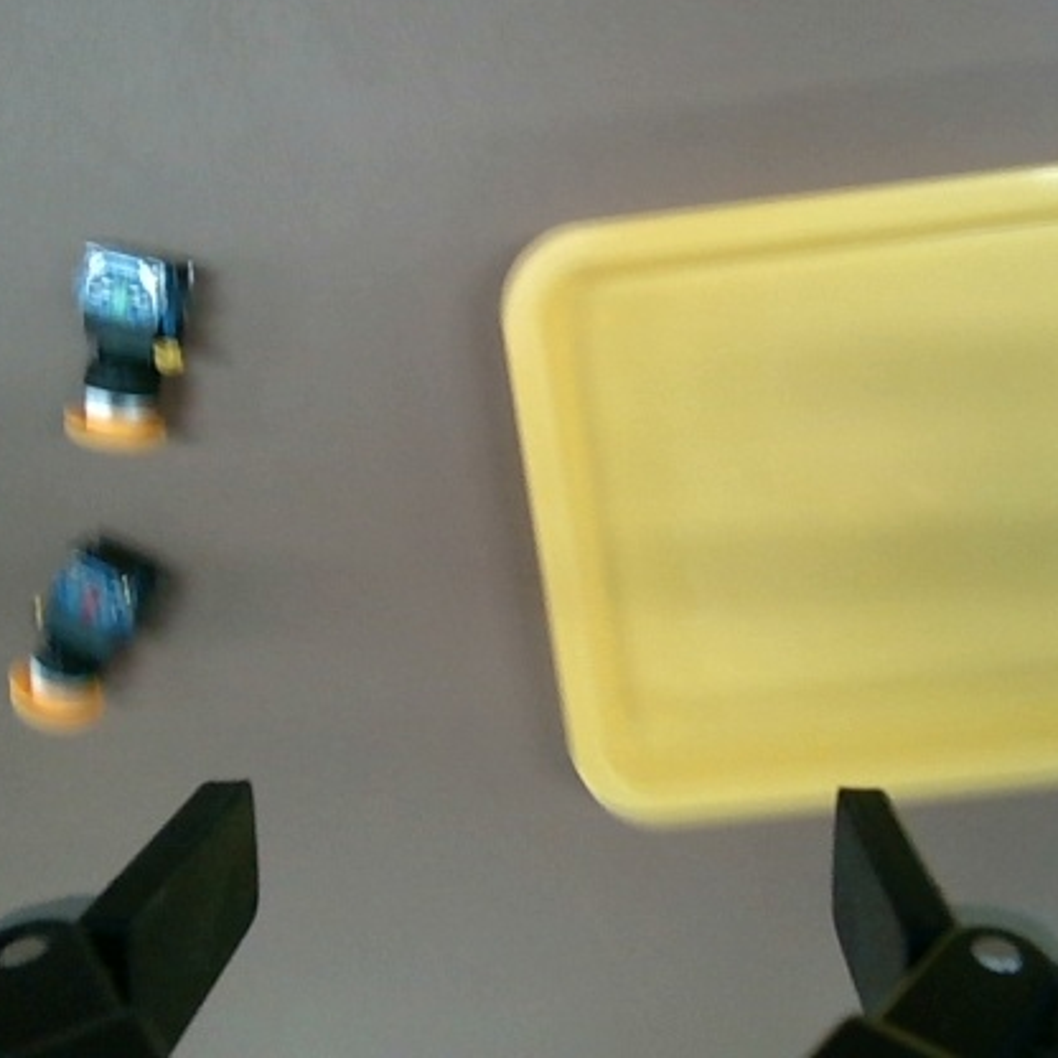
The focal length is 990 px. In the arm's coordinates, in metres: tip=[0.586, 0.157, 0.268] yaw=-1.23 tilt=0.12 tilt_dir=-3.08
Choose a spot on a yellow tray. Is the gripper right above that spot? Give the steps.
Yellow tray: at (947, 474)
Spot straight below the gripper: (611, 446)
Gap right in the picture: about 0.146 m
Gap up in the picture: about -0.014 m
Picture right, in the arm's axes = (cos(yaw), sin(yaw)) = (cos(-1.23), sin(-1.23)) = (0.334, -0.942)
Picture up, in the arm's axes = (-sin(yaw), cos(yaw)) = (0.942, 0.334)
Move = gap right * picture right + gap up * picture up = 0.146 * (0.334, -0.942) + (-0.014) * (0.942, 0.334) = (0.036, -0.142) m
New position = tip + move = (0.586, 0.157) + (0.036, -0.142) = (0.622, 0.015) m
Distance to move = sqrt(0.036^2 + (-0.142)^2) = 0.146 m
Lined up (within 0.02 m)? 0.146 >= 0.02, so no
